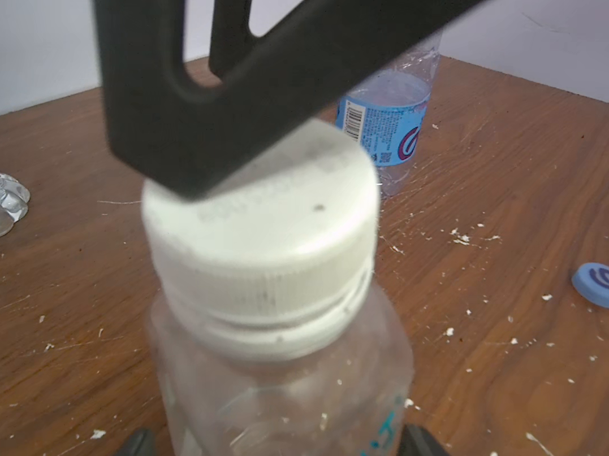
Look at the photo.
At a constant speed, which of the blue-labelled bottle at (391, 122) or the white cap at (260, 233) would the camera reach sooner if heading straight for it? the white cap
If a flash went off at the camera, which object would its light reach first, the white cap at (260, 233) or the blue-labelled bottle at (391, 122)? the white cap
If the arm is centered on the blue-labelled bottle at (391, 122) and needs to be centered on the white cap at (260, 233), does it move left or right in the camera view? left
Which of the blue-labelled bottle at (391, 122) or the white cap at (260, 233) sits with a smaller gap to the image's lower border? the white cap
